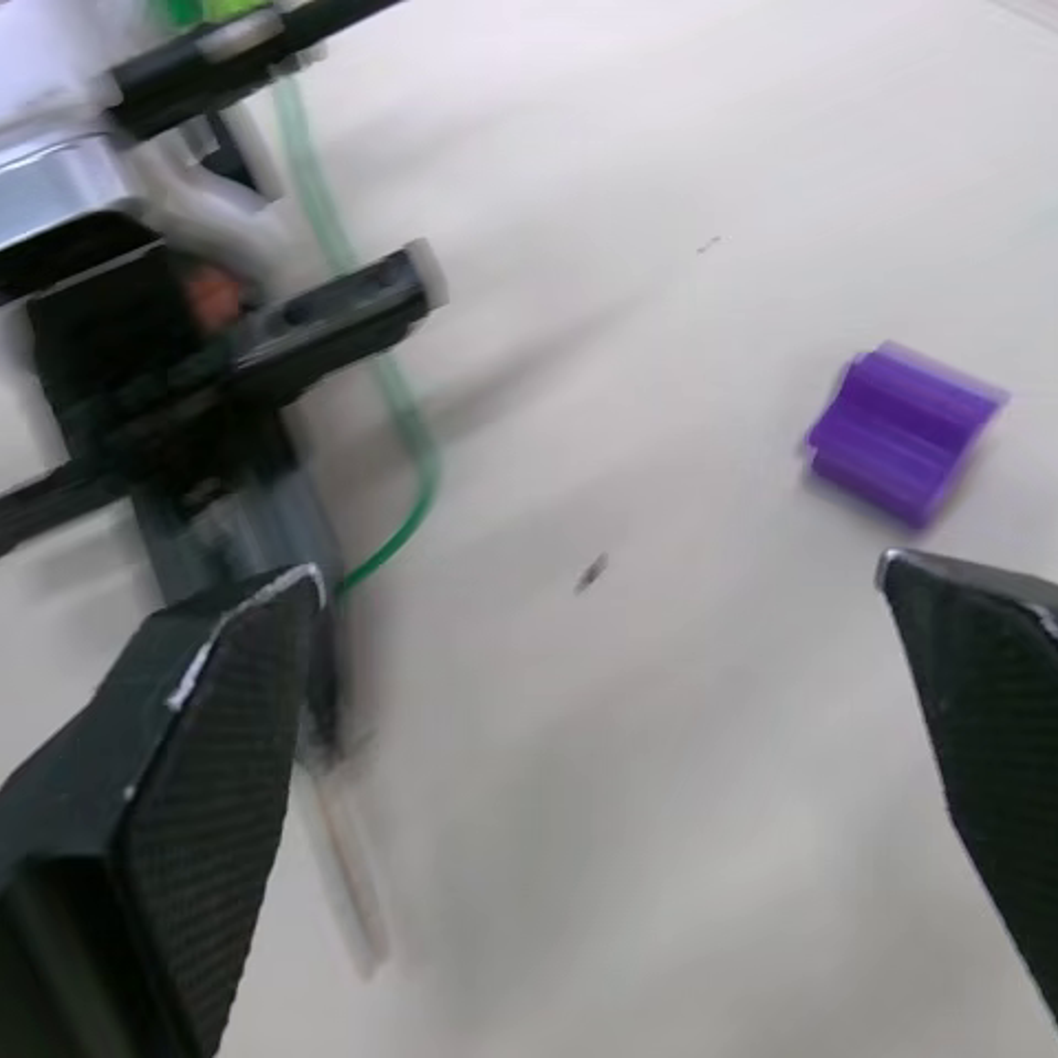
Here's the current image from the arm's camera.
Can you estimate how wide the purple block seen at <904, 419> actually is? 1 inch
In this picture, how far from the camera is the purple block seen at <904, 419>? 7 inches
